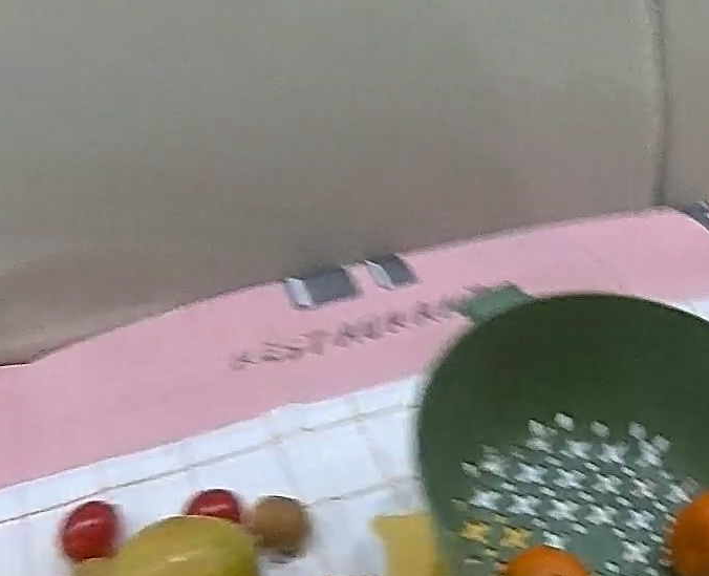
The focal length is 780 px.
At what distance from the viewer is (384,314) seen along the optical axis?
0.497 meters

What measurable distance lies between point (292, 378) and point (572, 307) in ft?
0.554

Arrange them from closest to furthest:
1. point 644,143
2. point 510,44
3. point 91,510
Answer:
point 91,510
point 510,44
point 644,143

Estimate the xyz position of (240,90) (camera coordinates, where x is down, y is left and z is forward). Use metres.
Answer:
(-0.130, 0.074, 0.497)

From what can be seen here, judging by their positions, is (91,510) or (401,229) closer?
(91,510)

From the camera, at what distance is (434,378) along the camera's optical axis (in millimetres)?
336

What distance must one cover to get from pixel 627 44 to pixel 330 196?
26.1 cm

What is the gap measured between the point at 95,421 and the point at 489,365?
22.7 cm

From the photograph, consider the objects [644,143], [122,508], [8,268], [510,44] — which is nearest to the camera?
[122,508]

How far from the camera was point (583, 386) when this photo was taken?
0.399 meters

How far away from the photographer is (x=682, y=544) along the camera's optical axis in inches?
12.95

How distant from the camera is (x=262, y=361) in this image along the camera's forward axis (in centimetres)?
46.6

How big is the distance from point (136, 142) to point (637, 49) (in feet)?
1.231

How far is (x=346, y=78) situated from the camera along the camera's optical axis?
514mm

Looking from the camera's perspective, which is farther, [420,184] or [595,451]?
[420,184]

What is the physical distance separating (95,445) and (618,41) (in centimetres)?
46.6

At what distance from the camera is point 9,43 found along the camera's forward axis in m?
0.451

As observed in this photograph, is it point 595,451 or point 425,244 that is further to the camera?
point 425,244

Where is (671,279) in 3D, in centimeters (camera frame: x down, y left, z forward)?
(-1.1, -22.1, 51.8)

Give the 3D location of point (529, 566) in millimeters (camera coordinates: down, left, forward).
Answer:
(116, -74, 311)

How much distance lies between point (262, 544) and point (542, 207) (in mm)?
344

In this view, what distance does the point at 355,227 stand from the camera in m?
0.544

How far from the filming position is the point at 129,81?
47.6 cm
